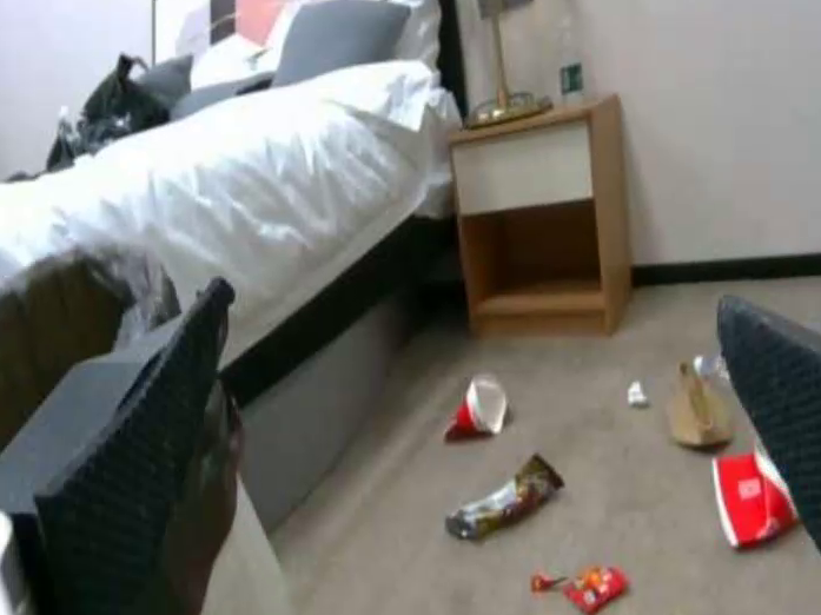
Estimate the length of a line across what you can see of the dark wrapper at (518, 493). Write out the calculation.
Physical size ≈ 17.9 cm
Edge pixels: (458, 537), (553, 469)
Apparent size = √((553 − 458)² + (537 − 469)²) = 117 px
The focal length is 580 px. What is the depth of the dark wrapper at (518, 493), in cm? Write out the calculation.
Distance = focal length × physical size / apparent size = 580 × 17.9 / 117 = 88.7 cm
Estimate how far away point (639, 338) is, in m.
1.379
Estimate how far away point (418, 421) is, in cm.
129.0
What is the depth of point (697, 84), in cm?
147.0
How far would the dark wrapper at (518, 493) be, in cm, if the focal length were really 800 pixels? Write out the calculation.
Distance = focal length × physical size / apparent size = 800 × 17.9 / 117 = 122.4 cm
